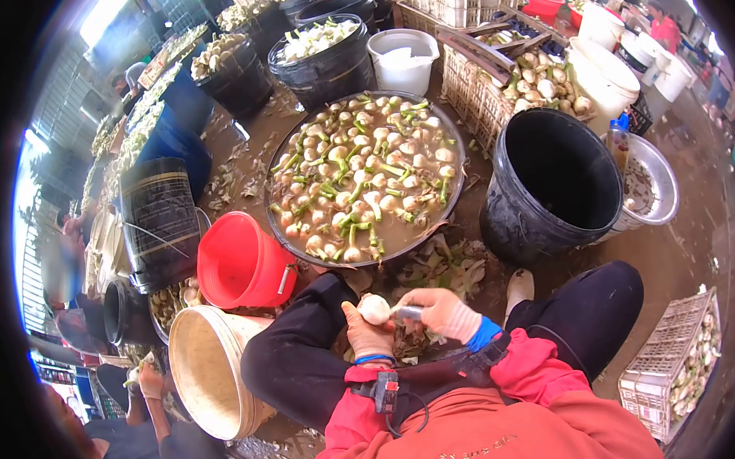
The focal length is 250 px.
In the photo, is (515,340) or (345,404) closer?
(515,340)

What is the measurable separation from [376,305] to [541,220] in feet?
1.088

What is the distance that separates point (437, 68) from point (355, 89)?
1.658 ft

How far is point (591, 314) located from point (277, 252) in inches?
28.23

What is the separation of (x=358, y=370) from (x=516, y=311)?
0.433 metres

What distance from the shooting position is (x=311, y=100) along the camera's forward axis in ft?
2.692

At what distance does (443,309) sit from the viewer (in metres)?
0.352

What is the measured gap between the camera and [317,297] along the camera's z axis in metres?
0.506

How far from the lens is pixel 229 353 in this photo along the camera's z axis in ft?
1.221

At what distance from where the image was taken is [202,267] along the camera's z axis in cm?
63.7

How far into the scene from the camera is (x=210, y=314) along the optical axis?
42.6 cm

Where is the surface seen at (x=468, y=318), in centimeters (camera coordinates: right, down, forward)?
(15.3, 13.7, 34.0)

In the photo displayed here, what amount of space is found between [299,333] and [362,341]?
119 millimetres

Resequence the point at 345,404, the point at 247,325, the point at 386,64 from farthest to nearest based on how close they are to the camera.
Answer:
the point at 386,64
the point at 247,325
the point at 345,404

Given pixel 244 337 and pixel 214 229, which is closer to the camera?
pixel 244 337

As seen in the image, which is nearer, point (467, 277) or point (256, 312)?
point (467, 277)

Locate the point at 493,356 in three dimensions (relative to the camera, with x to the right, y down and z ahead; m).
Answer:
(0.186, 0.193, 0.304)

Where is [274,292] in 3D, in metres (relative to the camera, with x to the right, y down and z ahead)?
(-0.247, 0.162, 0.605)

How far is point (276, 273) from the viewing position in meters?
0.642

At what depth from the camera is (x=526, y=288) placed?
0.593 metres

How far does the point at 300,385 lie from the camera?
0.342 meters

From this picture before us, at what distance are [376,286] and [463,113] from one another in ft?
2.389

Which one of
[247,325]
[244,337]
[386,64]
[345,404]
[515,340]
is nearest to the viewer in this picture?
[515,340]
